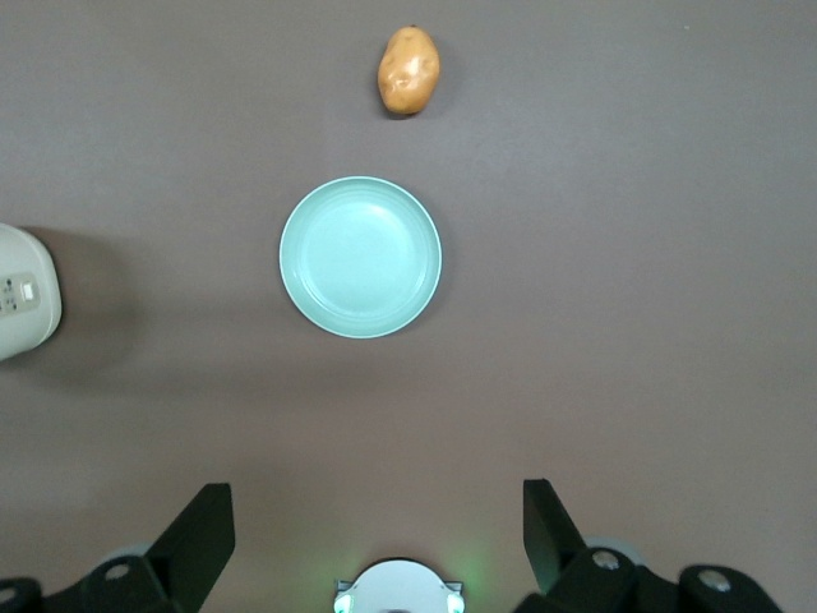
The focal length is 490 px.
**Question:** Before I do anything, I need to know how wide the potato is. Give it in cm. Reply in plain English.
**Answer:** I'd say 6.5 cm.

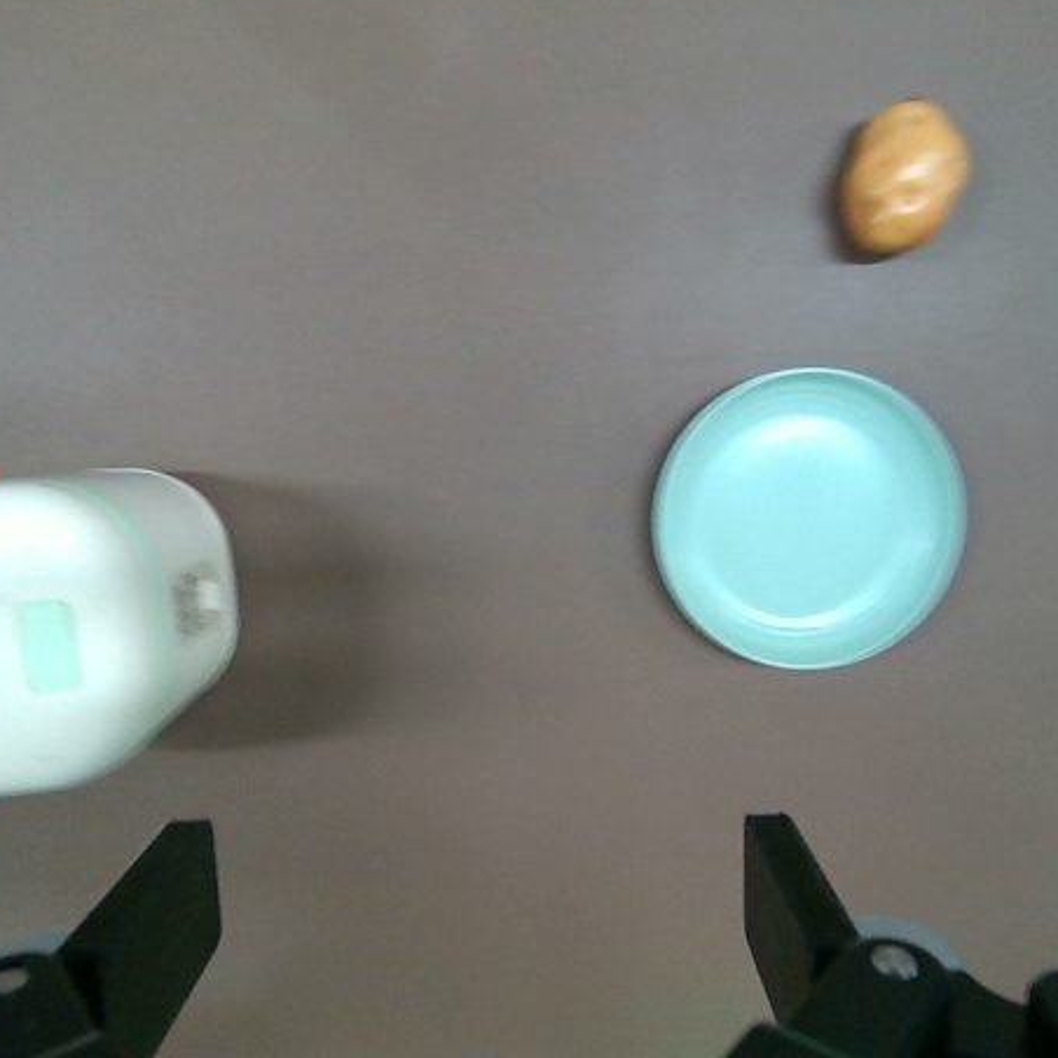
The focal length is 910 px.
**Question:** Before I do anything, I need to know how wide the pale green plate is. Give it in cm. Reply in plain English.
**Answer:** I'd say 20.4 cm.

